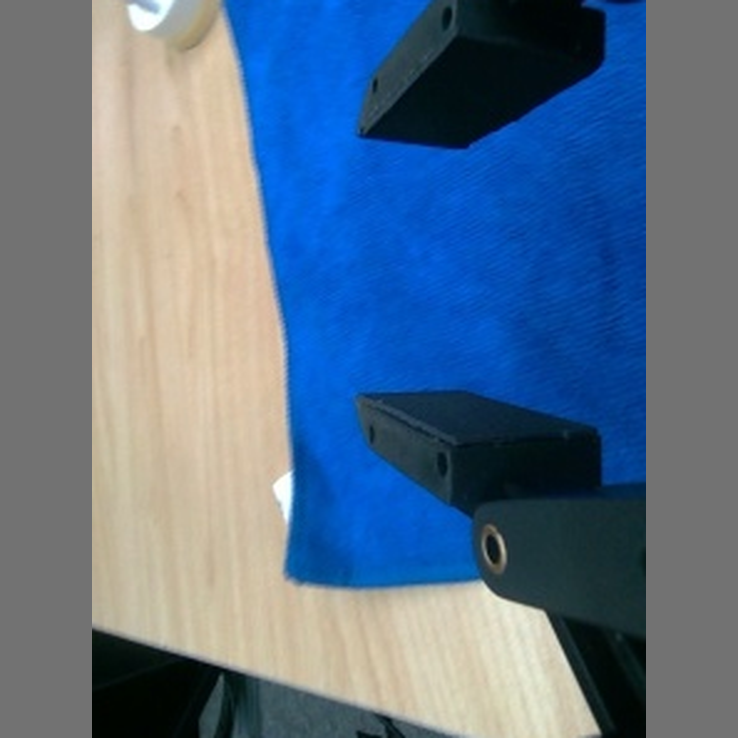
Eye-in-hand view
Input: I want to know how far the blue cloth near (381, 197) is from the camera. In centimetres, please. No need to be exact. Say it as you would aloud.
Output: twenty centimetres
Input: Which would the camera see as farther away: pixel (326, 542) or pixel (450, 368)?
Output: pixel (326, 542)
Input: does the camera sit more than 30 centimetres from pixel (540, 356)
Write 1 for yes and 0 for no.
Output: 0
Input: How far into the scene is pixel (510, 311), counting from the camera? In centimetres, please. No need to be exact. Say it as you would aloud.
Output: sixteen centimetres
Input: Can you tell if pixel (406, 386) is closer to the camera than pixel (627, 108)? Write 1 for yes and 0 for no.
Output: 0
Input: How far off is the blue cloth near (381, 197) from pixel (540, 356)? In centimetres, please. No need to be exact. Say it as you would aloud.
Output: nine centimetres
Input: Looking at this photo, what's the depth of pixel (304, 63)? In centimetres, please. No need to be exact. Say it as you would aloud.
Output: twenty-three centimetres
